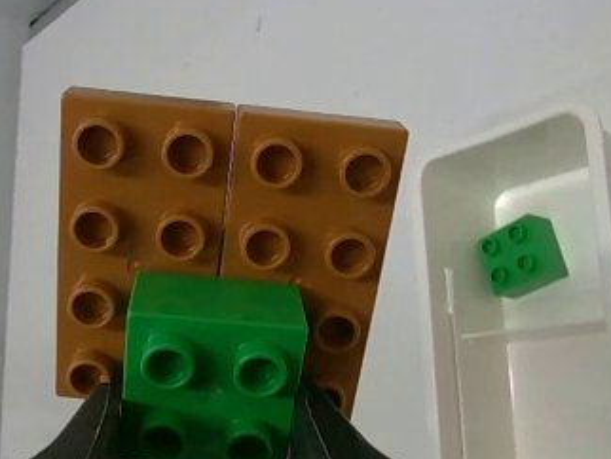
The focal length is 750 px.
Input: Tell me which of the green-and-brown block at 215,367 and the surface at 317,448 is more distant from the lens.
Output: The green-and-brown block at 215,367 lies farther out.
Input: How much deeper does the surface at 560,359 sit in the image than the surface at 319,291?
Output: 23.2 centimeters more distance.
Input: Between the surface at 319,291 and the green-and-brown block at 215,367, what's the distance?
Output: Around 2.8 centimeters.
